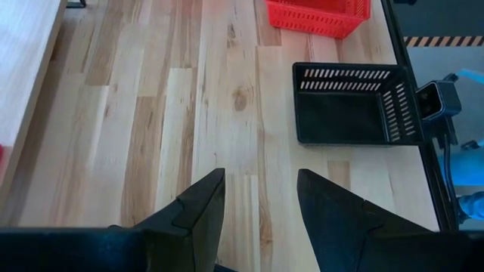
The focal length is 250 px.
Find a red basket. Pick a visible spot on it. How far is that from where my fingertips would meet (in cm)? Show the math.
Where the fingertips would meet: pixel (266, 181), depth ≈ 11.0 cm
Red basket: pixel (330, 18), depth ≈ 35.9 cm
Forward = object depth - fingertip depth = 35.9 - 11.0 = 24.9 cm
Right of the fingertips ≈ 11.7 cm
Down from the fingertips ≈ -19.6 cm
Straight-line distance = sqrt(forward^2 + right^2 + down^2) = sqrt(24.9^2 + 11.7^2 + (-19.6)^2) = 33.8 cm
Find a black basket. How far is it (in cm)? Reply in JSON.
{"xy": [355, 104], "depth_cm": 36.6}
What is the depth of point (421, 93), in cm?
34.0
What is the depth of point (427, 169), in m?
0.34
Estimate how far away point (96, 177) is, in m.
0.32
